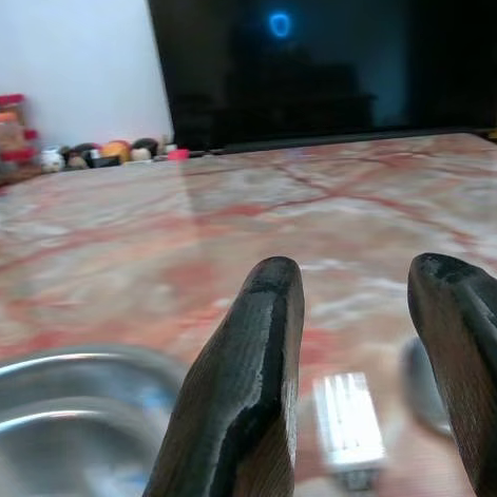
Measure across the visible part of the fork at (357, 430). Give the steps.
True size ≈ 2.7 cm
Edge pixels: (319, 438), (379, 426)
Apparent size = √((379 − 319)² + (438 − 426)²) = 61 px
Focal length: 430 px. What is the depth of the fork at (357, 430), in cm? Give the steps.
Distance = focal length × true size / apparent size = 430 × 2.7 / 61 = 19.0 cm
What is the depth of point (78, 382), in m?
0.17
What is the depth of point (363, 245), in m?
0.36
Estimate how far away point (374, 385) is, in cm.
20.9
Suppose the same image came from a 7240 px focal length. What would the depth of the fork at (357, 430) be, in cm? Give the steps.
Distance = focal length × true size / apparent size = 7240 × 2.7 / 61 = 320.5 cm
